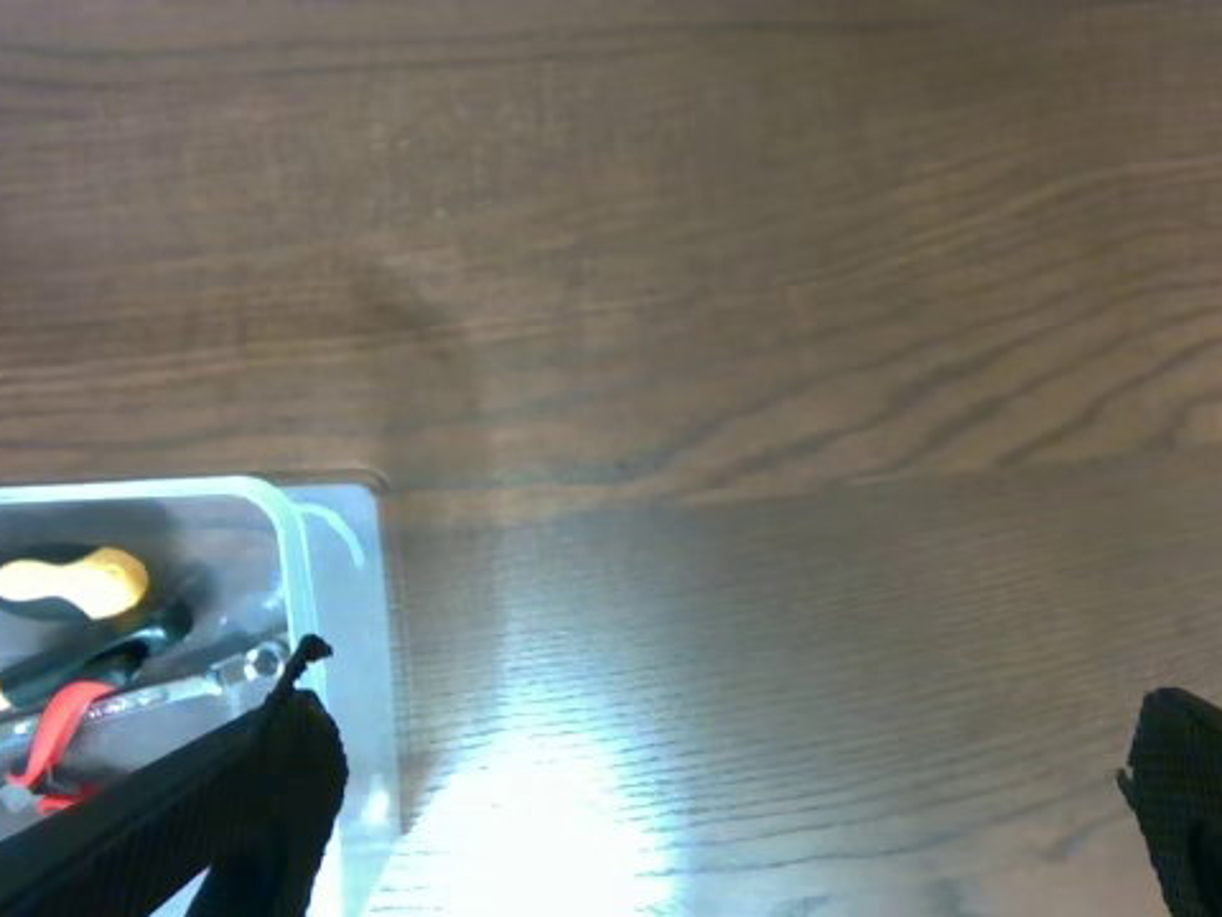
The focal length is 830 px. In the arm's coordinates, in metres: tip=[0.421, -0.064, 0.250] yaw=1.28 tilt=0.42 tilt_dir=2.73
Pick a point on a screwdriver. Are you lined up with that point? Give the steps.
Screwdriver: at (64, 584)
Spot straight below the gripper: (700, 529)
Gap right in the picture ≈ -0.246 m
Gap up in the picture ≈ -0.018 m
Picture right, in the arm's axes = (cos(yaw), sin(yaw)) = (cos(1.28), sin(1.28)) = (0.287, 0.958)
Picture up, in the arm's axes = (-sin(yaw), cos(yaw)) = (-0.958, 0.287)
Move = gap right × picture right + gap up × picture up = -0.246 × (0.287, 0.958) + (-0.018) × (-0.958, 0.287) = (-0.053, -0.241) m
Target = tip + move = (0.421, -0.064) + (-0.053, -0.241) = (0.368, -0.305) m
Length of the move = √((-0.053)² + (-0.241)²) = 0.247 m
Lined up (within 0.02 m)? 0.247 ≥ 0.02, so no
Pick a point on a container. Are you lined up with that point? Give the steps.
Container: at (281, 543)
Spot straight below the gripper: (700, 529)
Gap right in the picture ≈ -0.178 m
Gap up in the picture ≈ -0.006 m
Picture right, in the arm's axes = (cos(yaw), sin(yaw)) = (cos(1.28), sin(1.28)) = (0.287, 0.958)
Picture up, in the arm's axes = (-sin(yaw), cos(yaw)) = (-0.958, 0.287)
Move = gap right × picture right + gap up × picture up = -0.178 × (0.287, 0.958) + (-0.006) × (-0.958, 0.287) = (-0.045, -0.172) m
Target = tip + move = (0.421, -0.064) + (-0.045, -0.172) = (0.376, -0.236) m
Length of the move = √((-0.045)² + (-0.172)²) = 0.178 m
Lined up (within 0.02 m)? 0.178 ≥ 0.02, so no
